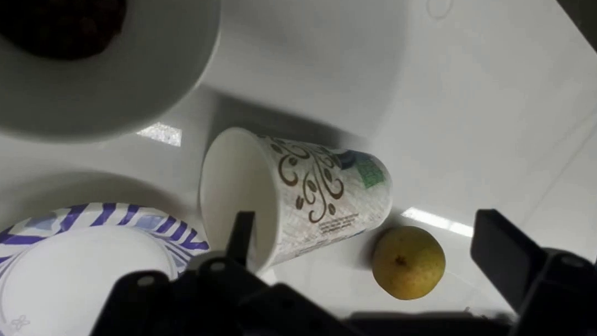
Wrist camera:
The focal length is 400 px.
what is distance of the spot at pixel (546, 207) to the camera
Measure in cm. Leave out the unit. 54.7
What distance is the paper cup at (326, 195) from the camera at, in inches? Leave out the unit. 9.3
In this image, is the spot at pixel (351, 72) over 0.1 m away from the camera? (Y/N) Y
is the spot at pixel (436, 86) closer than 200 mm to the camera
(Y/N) N
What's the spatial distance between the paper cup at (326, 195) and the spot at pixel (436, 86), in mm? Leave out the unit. 182
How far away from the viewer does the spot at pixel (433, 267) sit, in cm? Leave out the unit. 35.0
